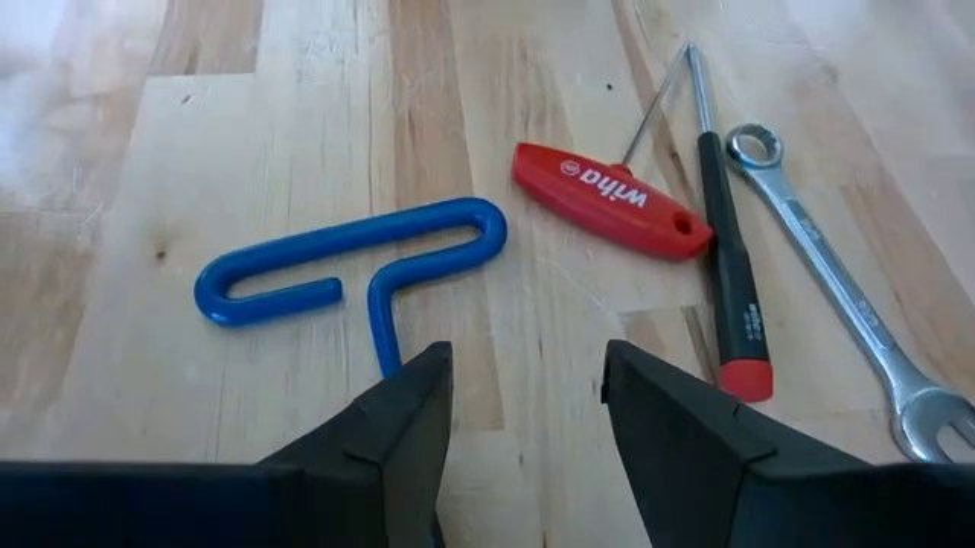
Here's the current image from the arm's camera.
From where this photo was taken, how far away is the thin silver shaft at x=675, y=66?
[1] 227mm
[2] 145mm
-> 1
From where this photo was taken, how far away is the small wrench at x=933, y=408?
[1] 154mm
[2] 234mm
[3] 355mm
[4] 540mm
-> 1
From where this photo was taken, how far away is the red-handled screwdriver at x=590, y=191?
[1] 172mm
[2] 313mm
-> 1
From where this photo was taken, how far away is the slim small screwdriver at x=739, y=326?
[1] 153mm
[2] 633mm
[3] 311mm
[4] 1287mm
-> 1
Move the end effector until it points at the small wrench — how far in each direction, sideways and vertical?
[1] 130mm left and 36mm up
[2] 130mm right and 36mm down
[3] 130mm left and 36mm down
[4] 130mm right and 36mm up
-> 2
I need to point straight at the red-handled screwdriver at x=590, y=191. How much left/right, how much up/down?
[1] 24mm left and 25mm down
[2] 24mm left and 25mm up
[3] 24mm right and 25mm down
[4] 24mm right and 25mm up
-> 4
Tell me whether the thin silver shaft at x=675, y=66 is left or right of the end effector.
[1] left
[2] right
-> 2
In which direction and by how much should the end effector translate sideways to align with the slim small screwdriver at x=739, y=326?
[1] 67mm left
[2] 67mm right
-> 2
